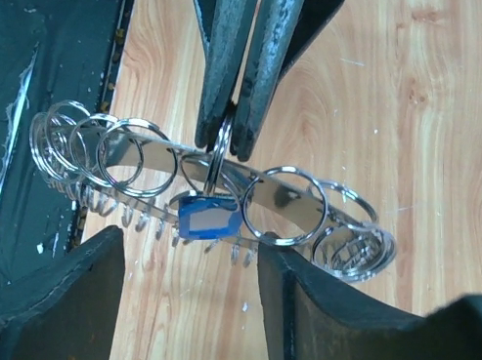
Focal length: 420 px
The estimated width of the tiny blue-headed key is 0.023 meters.
